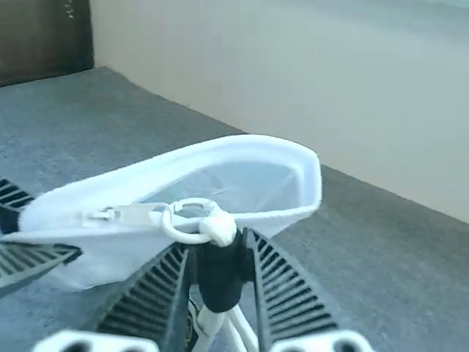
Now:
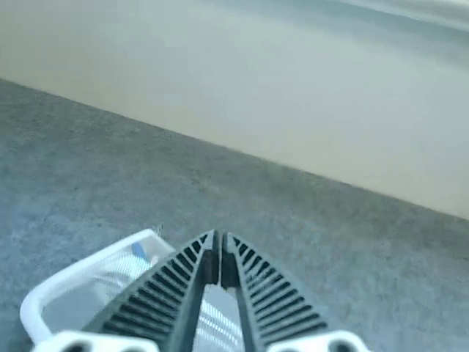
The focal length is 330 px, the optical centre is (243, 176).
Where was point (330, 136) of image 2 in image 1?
[430, 158]
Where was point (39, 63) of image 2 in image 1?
[137, 76]
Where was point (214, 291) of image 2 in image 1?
hidden
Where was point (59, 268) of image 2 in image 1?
hidden
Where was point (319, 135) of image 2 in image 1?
[418, 157]
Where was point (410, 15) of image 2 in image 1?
out of view
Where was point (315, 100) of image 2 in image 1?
[415, 118]
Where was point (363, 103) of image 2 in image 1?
out of view
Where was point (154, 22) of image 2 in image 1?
[246, 36]
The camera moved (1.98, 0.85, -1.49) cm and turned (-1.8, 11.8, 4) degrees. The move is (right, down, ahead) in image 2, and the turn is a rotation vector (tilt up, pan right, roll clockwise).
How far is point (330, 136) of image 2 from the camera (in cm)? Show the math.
Same point in image 1: (430, 158)
Lens distortion: small
Without the rotation = (430, 158) rotated by (1.8, -11.8, -4) degrees = (347, 140)
Disparity in x = 347 - 330 = 17 px
Pixels from centre = 347 - 243 = 104 px
Depth = (focal length × move right - pixels from centre × move ahead) / disparity = (330 × 1.98 - 104 × (-1.49)) / 17 = (653.4 - (-154.96)) / 17 = 808.36 / 17 = 47.6 cm
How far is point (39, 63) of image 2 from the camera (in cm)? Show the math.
Same point in image 1: (137, 76)
Lens distortion: small
Without the rotation = (137, 76) rotated by (1.8, -11.8, -4) degrees = (46, 65)
Disparity in x = 46 - 39 = 7 px, too small to triangulate
Estimated depth ≈ 57.9 cm
